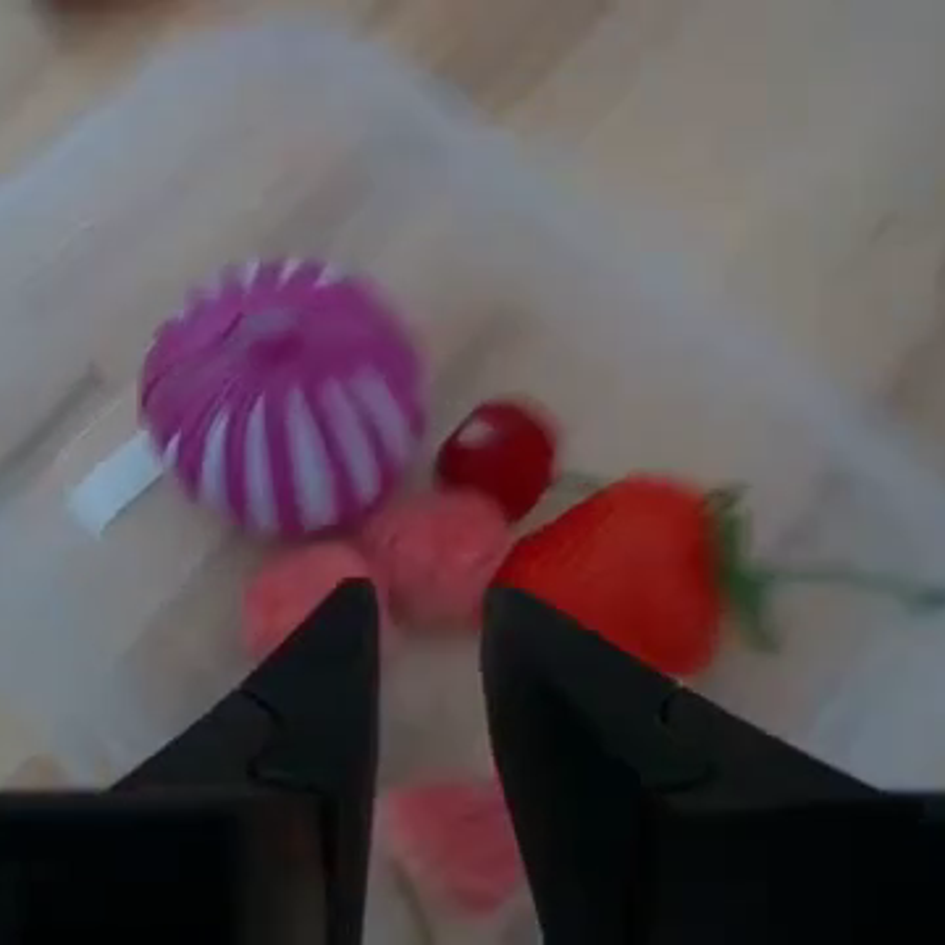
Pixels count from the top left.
If I'm looking into the lens and want the cherry at x=497, y=455 moved next to the purple striped ball, do I move it to my right or left?
right
After a quarter turn clockwise, is the strawberry at x=633, y=570 above or below the purple striped ball?
below
Sliding a ruler held flat across the picture from its bottom edge upward, which of the purple striped ball or the strawberry at x=633, y=570 does the ruler reach first?
the strawberry
